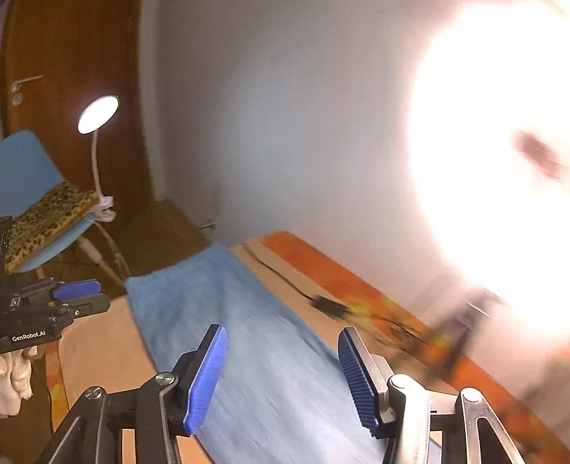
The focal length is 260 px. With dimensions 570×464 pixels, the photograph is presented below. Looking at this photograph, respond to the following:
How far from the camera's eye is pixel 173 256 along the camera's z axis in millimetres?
1025

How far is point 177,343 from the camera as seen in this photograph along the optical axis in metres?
0.343

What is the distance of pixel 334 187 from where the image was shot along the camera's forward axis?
0.501m

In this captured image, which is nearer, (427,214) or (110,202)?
(427,214)

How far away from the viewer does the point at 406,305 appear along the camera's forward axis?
425 mm

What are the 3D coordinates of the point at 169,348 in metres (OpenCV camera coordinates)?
(-0.175, 0.171, 0.333)

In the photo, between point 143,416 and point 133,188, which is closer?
point 143,416

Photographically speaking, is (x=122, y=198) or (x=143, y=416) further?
(x=122, y=198)

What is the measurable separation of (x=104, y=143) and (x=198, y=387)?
1.532 metres

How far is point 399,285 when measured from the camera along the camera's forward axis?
0.433 meters

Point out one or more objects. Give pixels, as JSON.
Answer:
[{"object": "wooden door", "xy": [78, 79]}, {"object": "blue chair", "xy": [24, 191]}, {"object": "clip lamp", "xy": [97, 115]}]

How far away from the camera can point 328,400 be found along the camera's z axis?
28.5cm

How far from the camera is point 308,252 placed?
57.5 centimetres

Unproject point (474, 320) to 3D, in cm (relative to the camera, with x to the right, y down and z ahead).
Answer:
(31.1, 13.3, 32.0)

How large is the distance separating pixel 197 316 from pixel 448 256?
412 mm

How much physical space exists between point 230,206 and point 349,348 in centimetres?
80.3

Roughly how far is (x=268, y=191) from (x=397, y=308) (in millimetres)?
425

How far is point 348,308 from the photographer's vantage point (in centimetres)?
43.8
